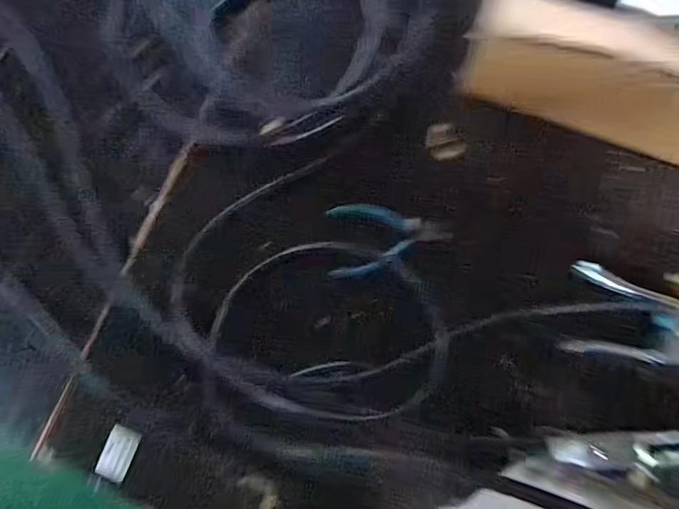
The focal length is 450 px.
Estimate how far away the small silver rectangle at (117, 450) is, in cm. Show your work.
Edges: (129, 428), (107, 480)
True span parallel to the image plane ≈ 5.7 cm
Span in pixels = √((129 - 107)² + (480 - 428)²) = 56 px
Distance from the camera = focal length · true span / span in pixels = 450 · 5.7 / 56 = 45.8 cm
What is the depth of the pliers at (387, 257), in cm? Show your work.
Edges: (328, 275), (452, 234)
True span parallel to the image plane ≈ 13.0 cm
Span in pixels = √((452 - 328)² + (275 - 234)²) = 131 px
Distance from the camera = focal length · true span / span in pixels = 450 · 13.0 / 131 = 44.7 cm
